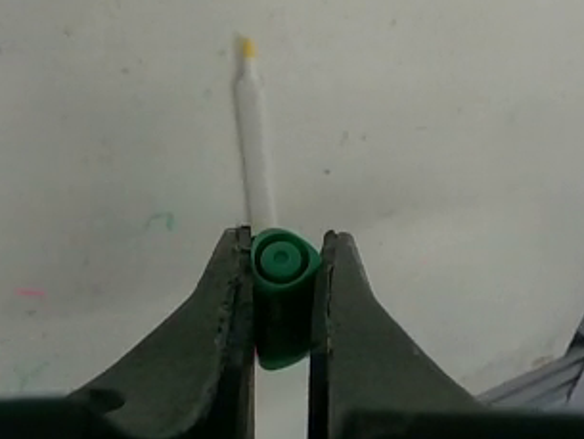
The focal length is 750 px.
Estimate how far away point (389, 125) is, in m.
0.416
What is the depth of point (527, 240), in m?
0.609
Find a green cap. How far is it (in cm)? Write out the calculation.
Location: (280, 303)
Endpoints: (285, 231), (285, 367)
Apparent span = 367 − 231 = 136 px
Actual span ≈ 2.4 cm
Depth = focal length × actual span ÷ apparent span = 750 × 2.4 ÷ 136 = 13.2 cm
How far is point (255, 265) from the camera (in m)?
0.125
